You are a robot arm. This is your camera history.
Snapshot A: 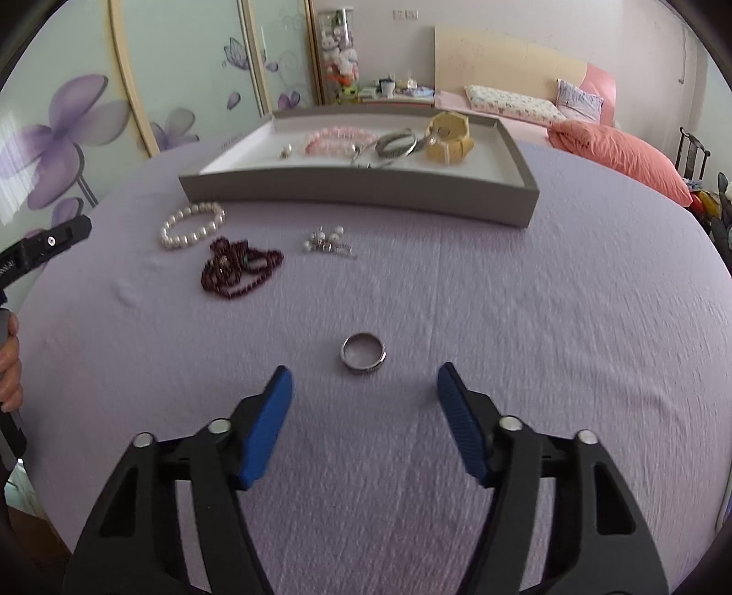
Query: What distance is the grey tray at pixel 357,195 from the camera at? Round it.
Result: 20 centimeters
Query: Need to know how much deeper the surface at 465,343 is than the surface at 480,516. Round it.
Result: 5 centimeters
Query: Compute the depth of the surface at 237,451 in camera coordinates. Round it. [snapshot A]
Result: 7 centimeters
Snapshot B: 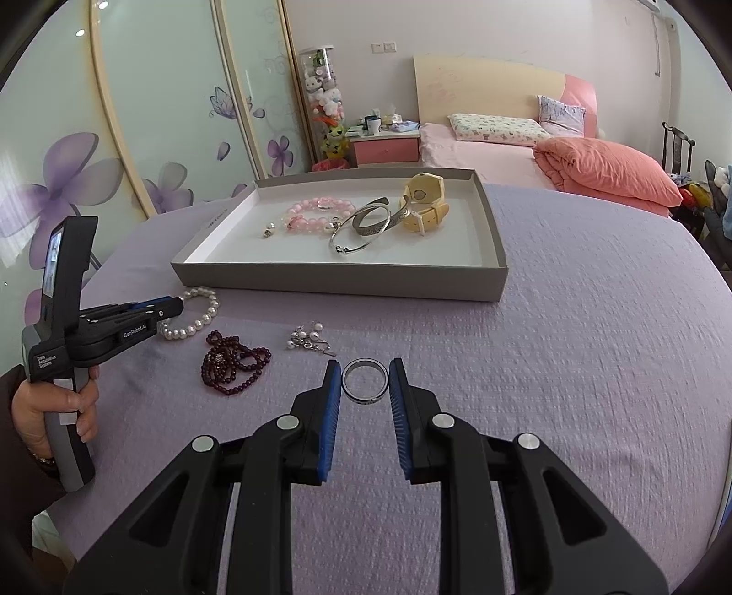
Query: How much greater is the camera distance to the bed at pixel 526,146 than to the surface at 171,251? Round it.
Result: 99 centimeters
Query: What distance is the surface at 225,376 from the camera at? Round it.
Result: 19 centimeters
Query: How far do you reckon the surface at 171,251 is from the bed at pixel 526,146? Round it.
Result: 184 centimeters
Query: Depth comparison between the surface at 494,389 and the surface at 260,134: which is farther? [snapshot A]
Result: the surface at 260,134
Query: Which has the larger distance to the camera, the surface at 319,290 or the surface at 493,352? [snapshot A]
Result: the surface at 319,290
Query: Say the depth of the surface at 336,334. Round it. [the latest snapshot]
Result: 21 centimeters
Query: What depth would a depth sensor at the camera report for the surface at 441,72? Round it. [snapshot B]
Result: 146 centimeters
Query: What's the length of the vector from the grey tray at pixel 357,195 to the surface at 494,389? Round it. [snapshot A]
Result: 16 centimeters
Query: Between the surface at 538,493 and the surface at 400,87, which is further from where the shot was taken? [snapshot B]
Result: the surface at 400,87
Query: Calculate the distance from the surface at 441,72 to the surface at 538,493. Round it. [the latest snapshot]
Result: 221 centimeters
